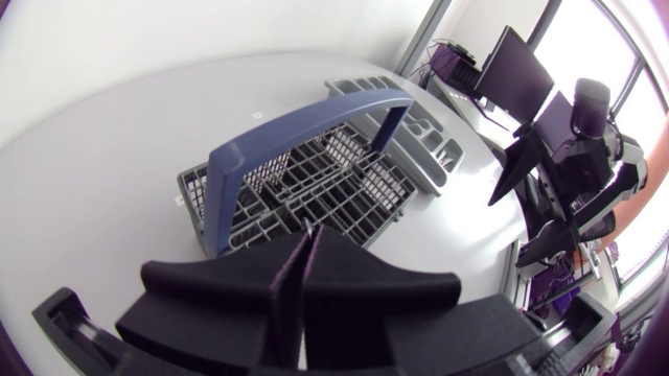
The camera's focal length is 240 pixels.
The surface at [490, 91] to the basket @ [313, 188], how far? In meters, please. 1.362 m
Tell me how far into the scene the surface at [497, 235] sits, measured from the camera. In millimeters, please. 468 mm
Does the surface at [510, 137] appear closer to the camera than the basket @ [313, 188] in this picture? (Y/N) N
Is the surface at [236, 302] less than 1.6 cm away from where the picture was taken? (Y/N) N
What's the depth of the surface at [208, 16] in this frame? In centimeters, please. 44.5 cm
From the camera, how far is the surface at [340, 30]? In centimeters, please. 83.2 cm
